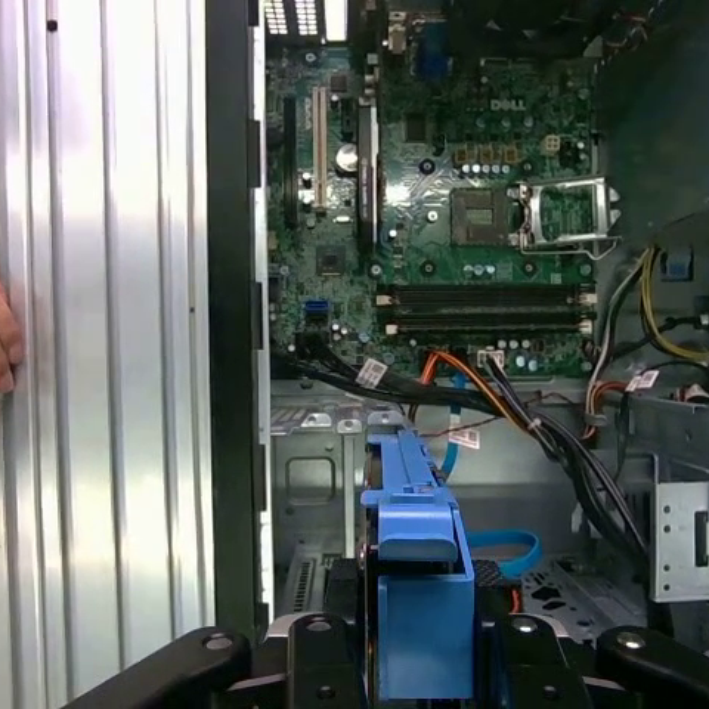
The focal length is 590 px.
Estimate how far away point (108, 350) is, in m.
0.440
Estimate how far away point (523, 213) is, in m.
0.434
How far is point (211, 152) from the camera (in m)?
0.268
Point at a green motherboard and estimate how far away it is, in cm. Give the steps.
Pixel: (437, 276)
Endpoints: (430, 58), (430, 347)
Apparent size = 347 − 58 = 289 px
Actual size ≈ 21.0 cm
Distance = focal length × actual size / apparent size = 590 × 21.0 / 289 = 42.9 cm
